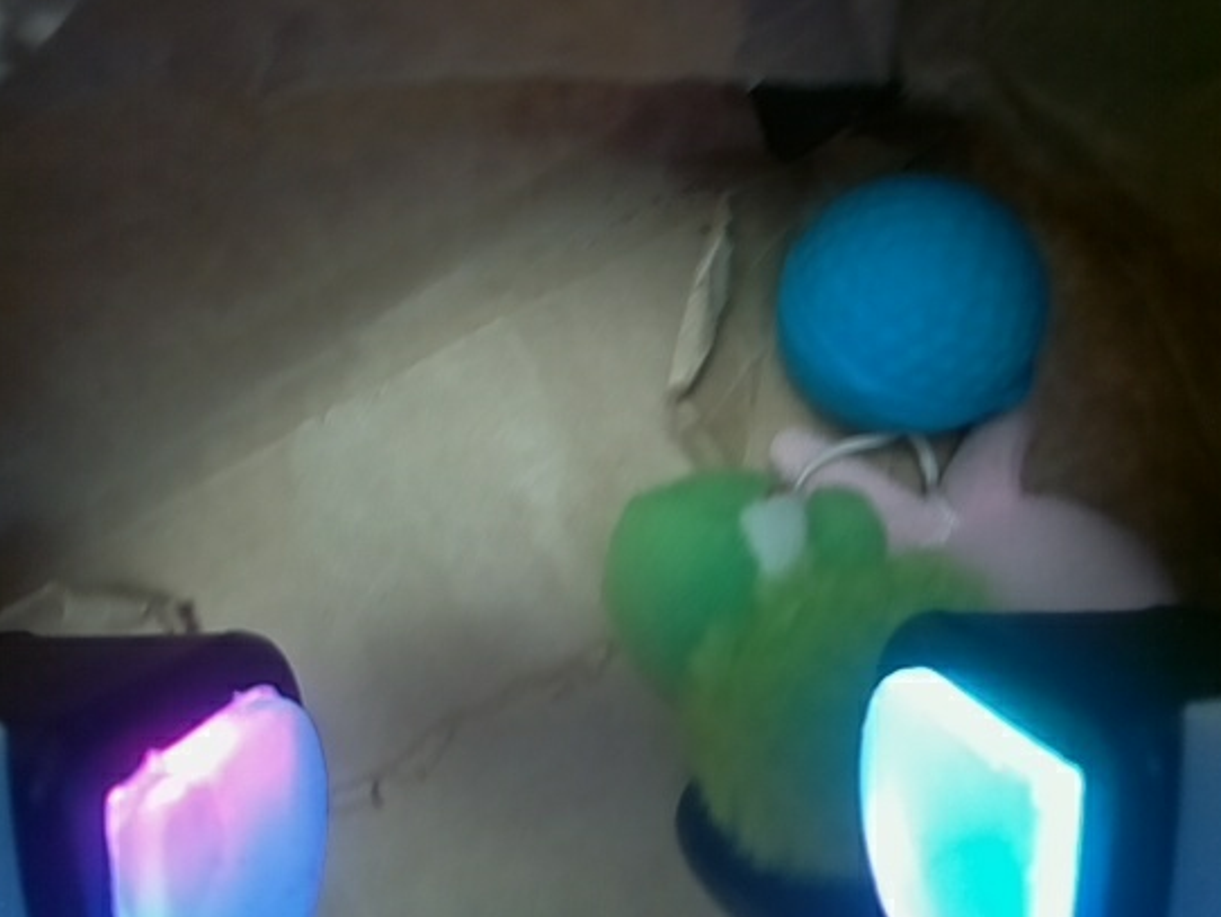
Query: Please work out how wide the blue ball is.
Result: About 3.9 cm
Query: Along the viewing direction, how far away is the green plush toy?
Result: About 9.3 cm
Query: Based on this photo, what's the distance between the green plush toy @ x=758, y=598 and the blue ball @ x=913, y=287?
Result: About 5.0 cm
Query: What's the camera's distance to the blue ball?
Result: About 10.4 cm
